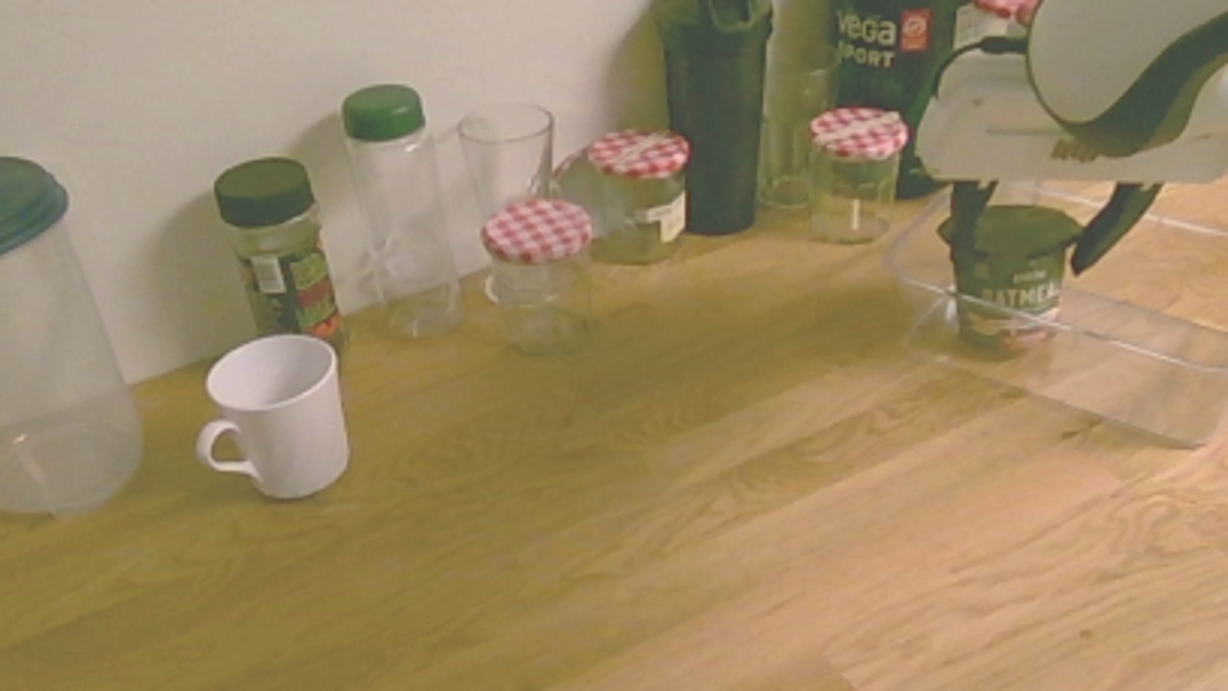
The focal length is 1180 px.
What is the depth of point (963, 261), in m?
0.818
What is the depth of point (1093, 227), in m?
0.812
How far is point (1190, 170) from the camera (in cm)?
74.2
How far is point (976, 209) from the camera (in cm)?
77.7
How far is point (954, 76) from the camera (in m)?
0.697
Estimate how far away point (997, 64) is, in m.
0.690
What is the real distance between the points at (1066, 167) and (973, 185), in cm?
5.7
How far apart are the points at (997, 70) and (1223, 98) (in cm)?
18.4
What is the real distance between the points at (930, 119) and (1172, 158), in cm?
15.4
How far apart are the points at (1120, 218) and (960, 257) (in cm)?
10.5
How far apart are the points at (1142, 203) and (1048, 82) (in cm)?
26.6
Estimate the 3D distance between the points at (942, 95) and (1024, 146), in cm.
6.2
